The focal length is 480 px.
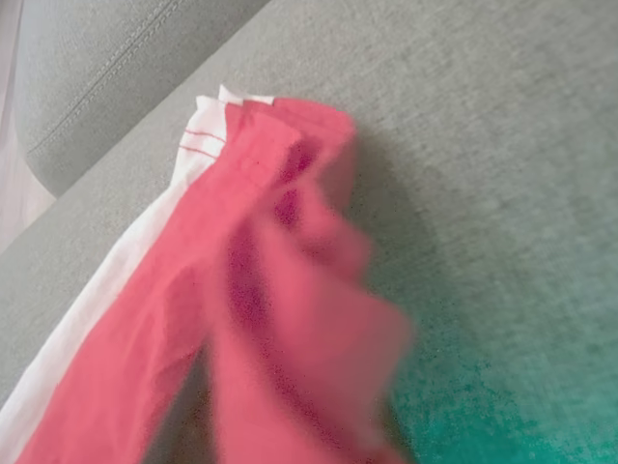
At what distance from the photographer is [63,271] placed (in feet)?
0.663

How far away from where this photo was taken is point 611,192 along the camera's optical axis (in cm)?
7.9

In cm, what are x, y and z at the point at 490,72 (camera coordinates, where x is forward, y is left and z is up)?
(10.2, -3.7, 3.3)

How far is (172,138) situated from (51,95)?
282 millimetres

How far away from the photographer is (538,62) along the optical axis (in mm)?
96

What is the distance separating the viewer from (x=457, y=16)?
0.372 feet

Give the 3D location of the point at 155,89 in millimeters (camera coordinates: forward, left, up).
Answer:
(368, 120, 111)

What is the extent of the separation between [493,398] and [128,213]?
5.88 inches

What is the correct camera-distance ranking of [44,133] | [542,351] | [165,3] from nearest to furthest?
[542,351]
[165,3]
[44,133]

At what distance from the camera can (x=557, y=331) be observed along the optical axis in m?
0.076

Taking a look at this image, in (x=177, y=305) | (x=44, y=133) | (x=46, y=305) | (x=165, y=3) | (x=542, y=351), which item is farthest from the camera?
(x=44, y=133)

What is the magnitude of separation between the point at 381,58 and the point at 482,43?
0.026 meters

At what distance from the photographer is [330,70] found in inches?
5.33

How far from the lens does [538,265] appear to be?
0.081 m

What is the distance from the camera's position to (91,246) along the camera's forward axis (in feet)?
0.633

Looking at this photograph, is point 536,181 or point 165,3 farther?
point 165,3

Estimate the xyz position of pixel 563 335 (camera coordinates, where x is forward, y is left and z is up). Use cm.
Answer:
(7.5, -3.9, -1.6)

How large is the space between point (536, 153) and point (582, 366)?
38 millimetres

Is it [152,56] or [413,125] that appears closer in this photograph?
[413,125]

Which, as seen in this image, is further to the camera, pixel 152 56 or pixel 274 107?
pixel 152 56

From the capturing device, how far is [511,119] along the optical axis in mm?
94

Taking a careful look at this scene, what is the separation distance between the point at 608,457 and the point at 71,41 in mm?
433

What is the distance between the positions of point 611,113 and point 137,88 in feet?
1.157
